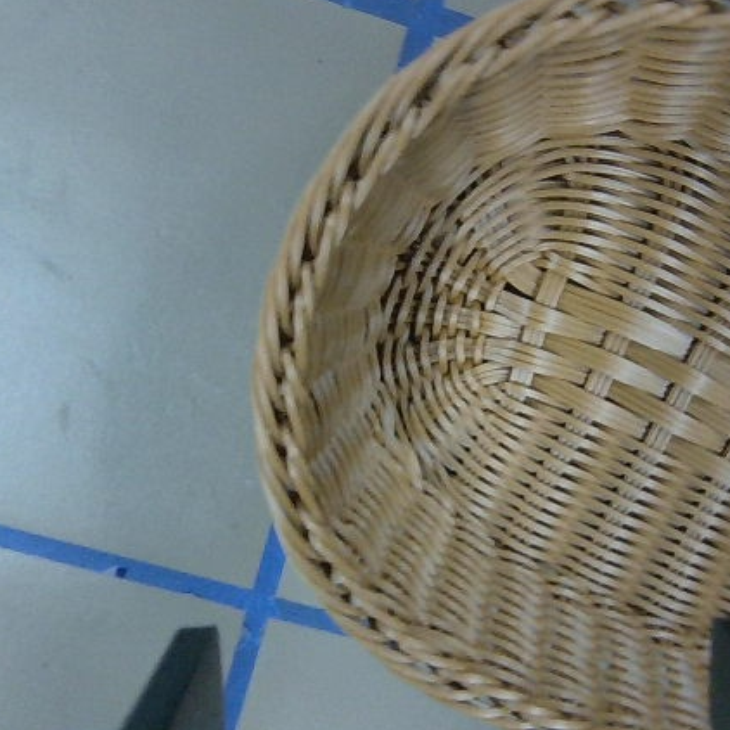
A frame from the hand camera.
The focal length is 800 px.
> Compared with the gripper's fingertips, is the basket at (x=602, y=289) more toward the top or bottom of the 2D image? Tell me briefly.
The basket at (x=602, y=289) is closer to the top edge than the gripper's fingertips.
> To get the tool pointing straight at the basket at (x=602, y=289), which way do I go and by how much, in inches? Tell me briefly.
2.4 inches right and 2.6 inches up.
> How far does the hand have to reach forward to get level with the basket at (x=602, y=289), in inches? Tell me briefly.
5.7 inches along the approach axis.
